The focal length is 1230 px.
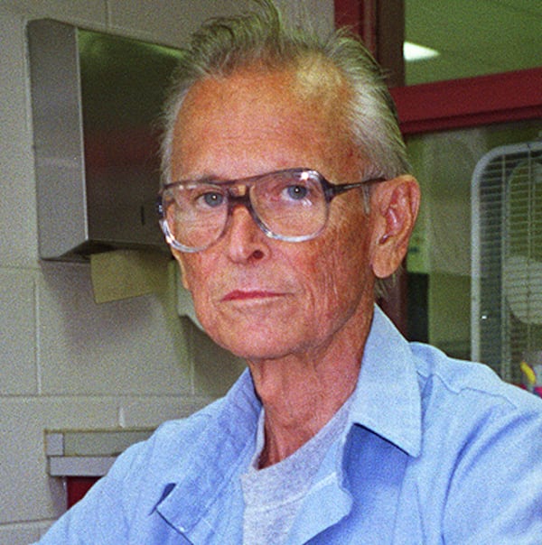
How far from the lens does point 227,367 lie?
2.88 m

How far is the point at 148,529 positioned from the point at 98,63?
1.36 m

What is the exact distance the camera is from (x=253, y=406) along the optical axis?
1.43 metres

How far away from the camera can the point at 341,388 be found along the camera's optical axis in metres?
1.31

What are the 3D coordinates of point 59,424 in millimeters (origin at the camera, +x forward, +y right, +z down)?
(2479, -428, 308)

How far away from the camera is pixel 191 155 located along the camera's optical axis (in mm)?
1308

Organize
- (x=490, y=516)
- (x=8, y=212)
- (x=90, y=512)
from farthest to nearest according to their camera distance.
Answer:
(x=8, y=212)
(x=90, y=512)
(x=490, y=516)

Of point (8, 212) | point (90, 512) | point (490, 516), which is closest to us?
point (490, 516)

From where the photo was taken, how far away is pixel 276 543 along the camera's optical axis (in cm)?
124

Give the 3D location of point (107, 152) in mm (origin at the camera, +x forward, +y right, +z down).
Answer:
(2523, -335, -246)

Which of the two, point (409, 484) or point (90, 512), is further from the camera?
point (90, 512)

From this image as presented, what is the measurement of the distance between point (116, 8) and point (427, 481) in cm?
174

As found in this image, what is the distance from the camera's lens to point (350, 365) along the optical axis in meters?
1.32

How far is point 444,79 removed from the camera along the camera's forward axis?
256cm

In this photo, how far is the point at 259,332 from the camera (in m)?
1.24

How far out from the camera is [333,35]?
1358 millimetres

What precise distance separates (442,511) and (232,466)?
327mm

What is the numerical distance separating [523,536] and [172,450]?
1.69ft

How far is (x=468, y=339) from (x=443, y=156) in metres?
0.39

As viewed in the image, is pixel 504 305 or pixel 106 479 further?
pixel 504 305

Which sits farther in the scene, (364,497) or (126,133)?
(126,133)

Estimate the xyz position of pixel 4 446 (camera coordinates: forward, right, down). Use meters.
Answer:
(2.39, -0.52, 0.34)

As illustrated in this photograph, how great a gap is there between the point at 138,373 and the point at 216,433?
128 centimetres
